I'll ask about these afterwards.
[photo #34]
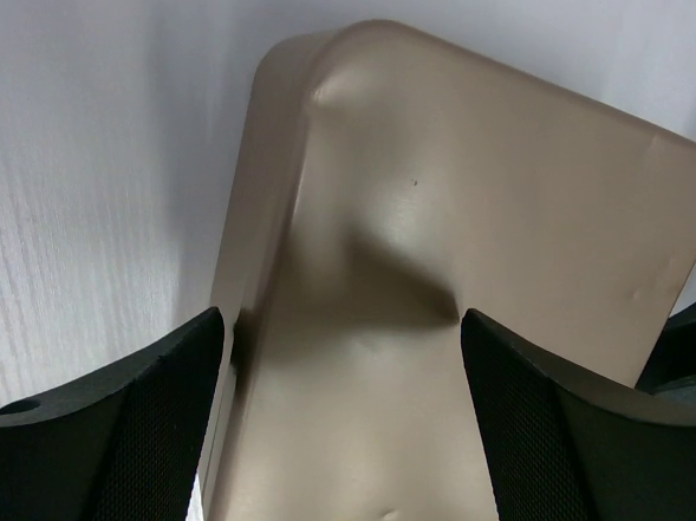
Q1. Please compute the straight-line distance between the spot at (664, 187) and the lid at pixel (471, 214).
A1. 85 millimeters

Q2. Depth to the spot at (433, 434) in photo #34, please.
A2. 167 millimeters

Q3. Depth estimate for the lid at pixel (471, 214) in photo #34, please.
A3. 140 millimeters

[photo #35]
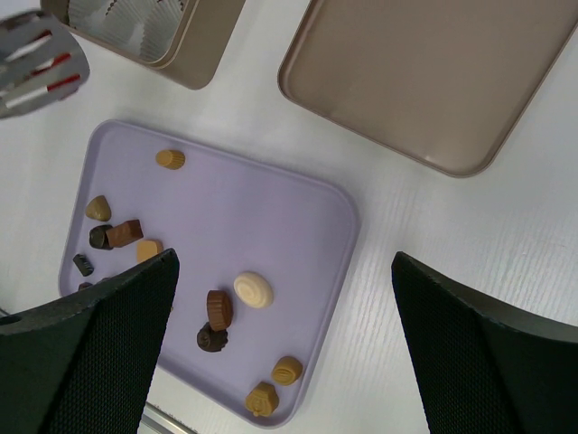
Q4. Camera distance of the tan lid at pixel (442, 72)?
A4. 265 millimeters

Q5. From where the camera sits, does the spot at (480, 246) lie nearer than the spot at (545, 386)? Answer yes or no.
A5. no

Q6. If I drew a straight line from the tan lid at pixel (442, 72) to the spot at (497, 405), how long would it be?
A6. 251 millimeters

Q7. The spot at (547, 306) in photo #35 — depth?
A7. 239 millimeters

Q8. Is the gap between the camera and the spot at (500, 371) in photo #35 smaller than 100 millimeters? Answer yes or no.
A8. yes

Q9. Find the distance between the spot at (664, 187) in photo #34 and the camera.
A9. 168 millimeters

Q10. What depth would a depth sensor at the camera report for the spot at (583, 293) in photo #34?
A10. 170 millimeters

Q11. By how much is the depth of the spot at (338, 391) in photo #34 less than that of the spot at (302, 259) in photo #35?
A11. 159 millimeters

